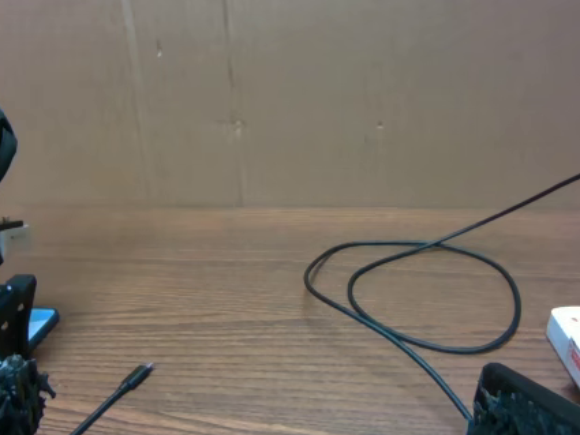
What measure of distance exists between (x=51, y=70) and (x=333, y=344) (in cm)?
54.2

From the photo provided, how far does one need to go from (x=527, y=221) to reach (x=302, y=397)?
15.19 inches

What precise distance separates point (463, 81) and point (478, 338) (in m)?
0.32

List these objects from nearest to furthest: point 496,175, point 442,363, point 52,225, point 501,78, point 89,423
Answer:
point 89,423 → point 442,363 → point 501,78 → point 496,175 → point 52,225

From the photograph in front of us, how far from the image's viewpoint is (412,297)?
423 millimetres

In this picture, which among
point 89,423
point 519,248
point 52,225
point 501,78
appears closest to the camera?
point 89,423

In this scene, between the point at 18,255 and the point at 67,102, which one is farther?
the point at 67,102

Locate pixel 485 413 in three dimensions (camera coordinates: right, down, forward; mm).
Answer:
(41, 41, 94)

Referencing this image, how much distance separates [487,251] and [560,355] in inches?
6.97

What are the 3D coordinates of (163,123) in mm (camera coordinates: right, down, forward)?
(-179, -133, 615)

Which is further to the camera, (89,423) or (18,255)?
(18,255)

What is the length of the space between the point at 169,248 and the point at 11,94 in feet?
1.17

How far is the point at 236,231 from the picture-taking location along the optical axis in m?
0.58

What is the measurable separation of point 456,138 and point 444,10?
0.495 ft

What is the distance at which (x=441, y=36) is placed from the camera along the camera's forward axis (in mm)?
524

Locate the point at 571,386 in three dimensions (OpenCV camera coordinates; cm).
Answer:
(19.6, 11.9, 31.9)

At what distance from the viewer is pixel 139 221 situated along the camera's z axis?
0.62 metres

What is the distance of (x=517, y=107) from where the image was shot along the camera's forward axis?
0.54 m

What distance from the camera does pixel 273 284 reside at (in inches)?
17.99

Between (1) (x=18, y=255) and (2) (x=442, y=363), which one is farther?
(1) (x=18, y=255)

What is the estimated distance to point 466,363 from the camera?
0.34 metres

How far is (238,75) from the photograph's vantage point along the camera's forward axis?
57.5 centimetres

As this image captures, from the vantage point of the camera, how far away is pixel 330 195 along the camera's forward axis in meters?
0.62
